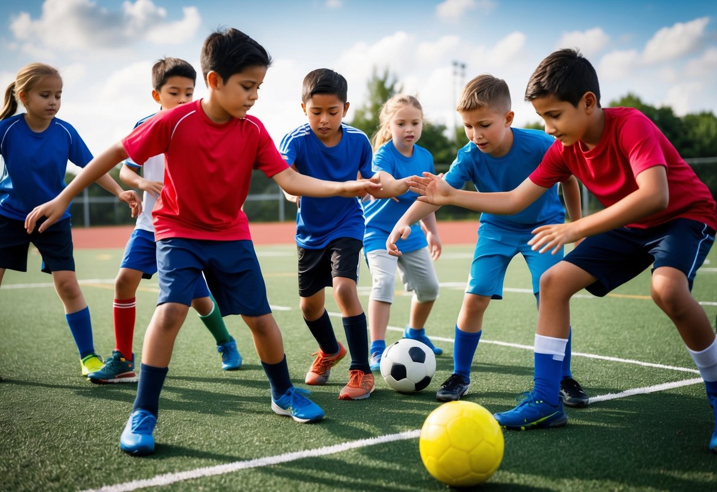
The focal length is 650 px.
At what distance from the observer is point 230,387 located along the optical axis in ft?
14.3

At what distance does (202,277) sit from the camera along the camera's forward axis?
5949mm

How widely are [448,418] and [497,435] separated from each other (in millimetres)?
205

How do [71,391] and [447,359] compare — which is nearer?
[71,391]

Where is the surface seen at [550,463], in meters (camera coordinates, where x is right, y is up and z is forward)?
(0.82, -0.93, 2.77)

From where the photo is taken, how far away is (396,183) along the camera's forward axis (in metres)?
3.76

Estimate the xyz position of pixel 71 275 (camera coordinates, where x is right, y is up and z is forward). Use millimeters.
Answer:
(-2111, -219, 4770)

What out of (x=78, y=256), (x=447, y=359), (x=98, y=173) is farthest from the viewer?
(x=78, y=256)

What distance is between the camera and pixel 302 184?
3541 mm

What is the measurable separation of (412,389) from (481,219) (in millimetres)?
1210

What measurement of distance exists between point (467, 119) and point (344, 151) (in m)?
0.86

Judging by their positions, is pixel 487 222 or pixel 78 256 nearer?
pixel 487 222

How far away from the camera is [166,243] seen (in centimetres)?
336

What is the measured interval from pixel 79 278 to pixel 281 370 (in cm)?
1043

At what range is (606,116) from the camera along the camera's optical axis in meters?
3.24

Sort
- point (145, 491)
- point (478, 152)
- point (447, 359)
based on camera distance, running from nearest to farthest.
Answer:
1. point (145, 491)
2. point (478, 152)
3. point (447, 359)

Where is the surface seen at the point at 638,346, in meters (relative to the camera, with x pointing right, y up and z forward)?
(2.30, -0.83, 5.35)

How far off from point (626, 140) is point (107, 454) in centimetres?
283

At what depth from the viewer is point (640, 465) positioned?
2738 millimetres

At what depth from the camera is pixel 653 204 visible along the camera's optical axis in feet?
9.41

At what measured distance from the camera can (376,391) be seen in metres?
4.26

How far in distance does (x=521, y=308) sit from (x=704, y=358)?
4610 mm

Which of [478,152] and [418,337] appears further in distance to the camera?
[418,337]
